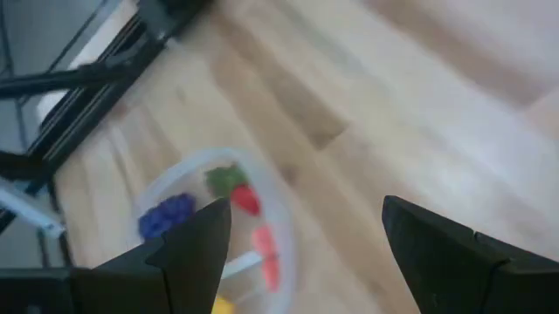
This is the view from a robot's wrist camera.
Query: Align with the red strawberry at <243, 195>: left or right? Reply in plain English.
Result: Left, judging by the image.
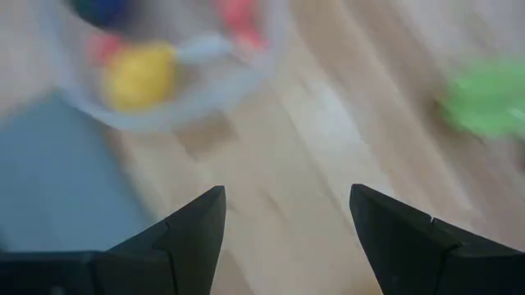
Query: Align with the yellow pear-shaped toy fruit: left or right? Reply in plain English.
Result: Left, judging by the image.
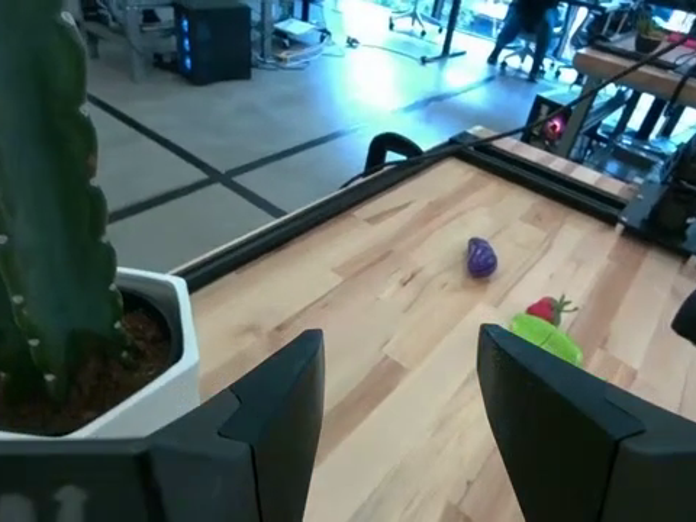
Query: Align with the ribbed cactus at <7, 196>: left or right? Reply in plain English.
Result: Left, judging by the image.
